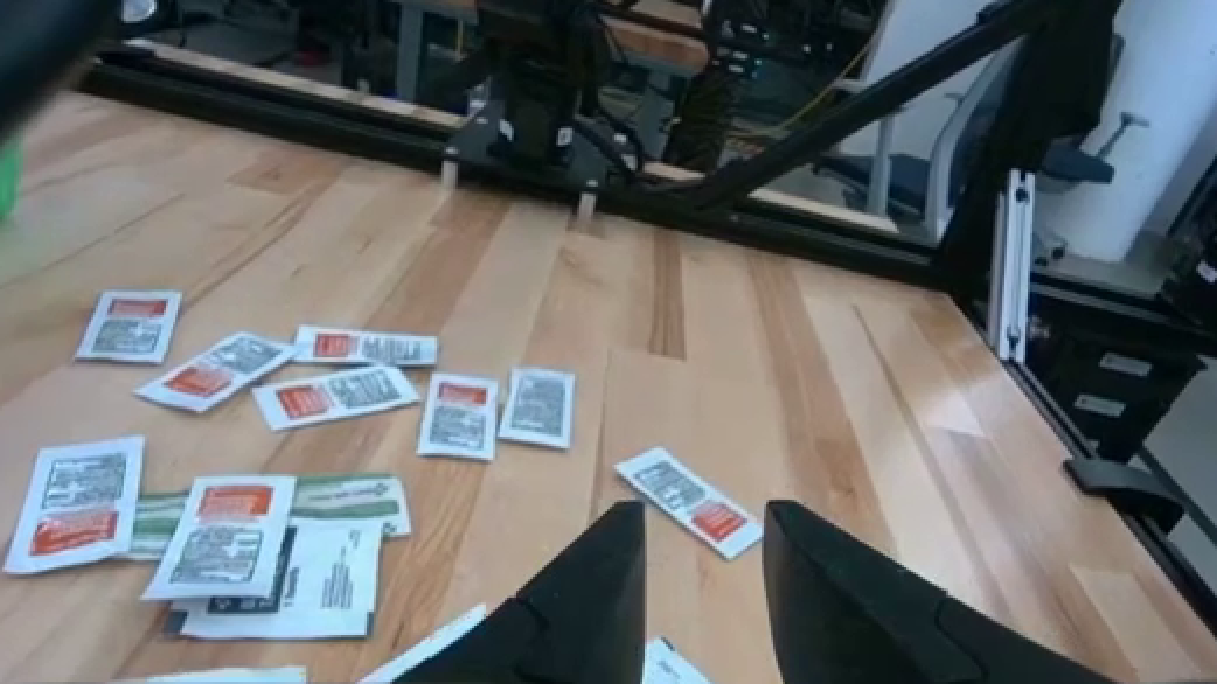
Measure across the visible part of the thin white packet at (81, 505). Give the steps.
Actual size ≈ 3.3 cm
Edges: (27, 497), (133, 514)
Apparent size = √((133 − 27)² + (514 − 497)²) = 107 px
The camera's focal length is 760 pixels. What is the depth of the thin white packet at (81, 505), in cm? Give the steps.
Depth = focal length × actual size ÷ apparent size = 760 × 3.3 ÷ 107 = 23.4 cm
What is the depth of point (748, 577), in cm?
28.6
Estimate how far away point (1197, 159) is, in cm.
347.1
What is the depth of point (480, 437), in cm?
32.1
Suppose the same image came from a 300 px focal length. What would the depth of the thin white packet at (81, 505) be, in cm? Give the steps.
Depth = focal length × actual size ÷ apparent size = 300 × 3.3 ÷ 107 = 9.3 cm
